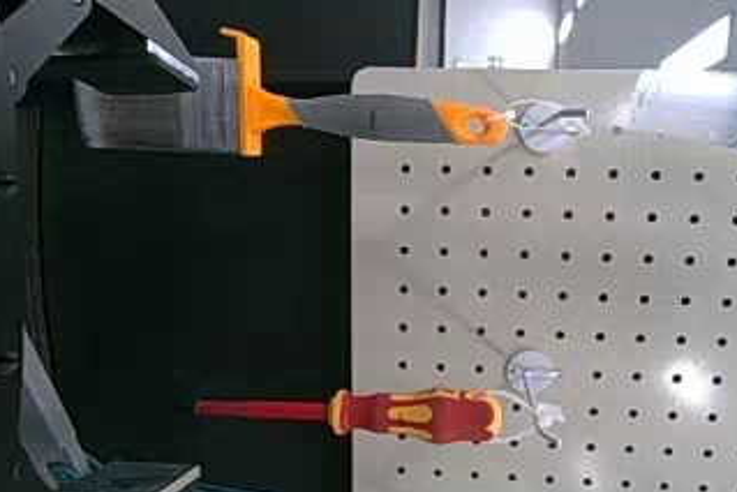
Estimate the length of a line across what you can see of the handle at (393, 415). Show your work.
Physical span ~ 9.9 cm
Edges: (329, 415), (502, 415)
Span in the image = 502 - 329 = 173 px
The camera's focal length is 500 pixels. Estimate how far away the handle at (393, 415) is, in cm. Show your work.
Distance from the camera = focal length * physical span / span in the image = 500 * 9.9 / 173 = 28.6 cm
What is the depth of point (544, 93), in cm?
33.8
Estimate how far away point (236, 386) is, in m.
0.41
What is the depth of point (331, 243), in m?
0.38
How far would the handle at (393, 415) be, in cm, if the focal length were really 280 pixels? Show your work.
Distance from the camera = focal length * physical span / span in the image = 280 * 9.9 / 173 = 16.0 cm
